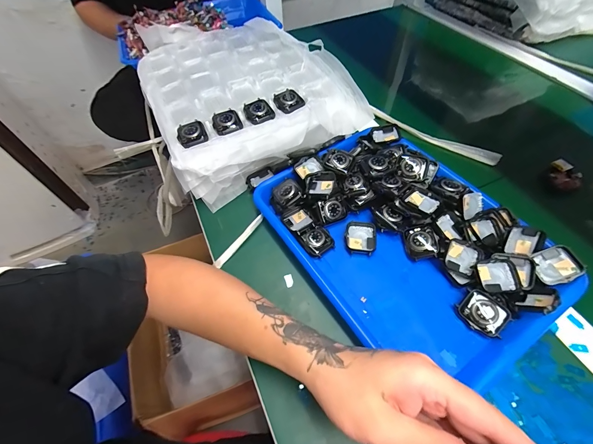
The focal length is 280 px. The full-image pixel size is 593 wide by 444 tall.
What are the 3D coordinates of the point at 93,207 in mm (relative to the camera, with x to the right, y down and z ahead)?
(-952, -69, 1333)

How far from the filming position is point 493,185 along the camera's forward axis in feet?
1.366

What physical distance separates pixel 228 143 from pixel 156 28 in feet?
1.092

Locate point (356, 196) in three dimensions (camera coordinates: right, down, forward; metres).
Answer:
(0.081, -0.034, 0.383)

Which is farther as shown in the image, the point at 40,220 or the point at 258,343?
the point at 40,220

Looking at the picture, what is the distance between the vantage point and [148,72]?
515 mm

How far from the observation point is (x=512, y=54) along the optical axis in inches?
25.03

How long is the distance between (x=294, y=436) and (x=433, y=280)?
219 millimetres

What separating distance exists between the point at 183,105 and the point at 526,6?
708 millimetres

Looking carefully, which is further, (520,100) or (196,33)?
(520,100)

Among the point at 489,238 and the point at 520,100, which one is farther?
the point at 520,100

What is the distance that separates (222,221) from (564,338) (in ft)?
1.392

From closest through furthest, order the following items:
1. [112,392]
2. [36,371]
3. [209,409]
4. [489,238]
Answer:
1. [36,371]
2. [489,238]
3. [112,392]
4. [209,409]

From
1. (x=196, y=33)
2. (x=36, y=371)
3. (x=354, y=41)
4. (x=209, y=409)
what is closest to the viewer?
(x=36, y=371)

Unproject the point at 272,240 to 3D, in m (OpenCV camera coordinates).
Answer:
(-0.032, 0.025, 0.380)

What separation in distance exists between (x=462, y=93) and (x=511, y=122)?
1846 mm

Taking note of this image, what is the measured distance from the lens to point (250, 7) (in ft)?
2.277

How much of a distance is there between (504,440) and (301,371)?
0.128 m

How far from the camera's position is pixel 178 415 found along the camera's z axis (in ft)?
2.316

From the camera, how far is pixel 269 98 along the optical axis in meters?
0.428

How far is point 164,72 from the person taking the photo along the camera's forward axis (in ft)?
1.643

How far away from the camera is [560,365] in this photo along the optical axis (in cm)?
27.9

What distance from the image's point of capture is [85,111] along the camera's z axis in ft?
4.145
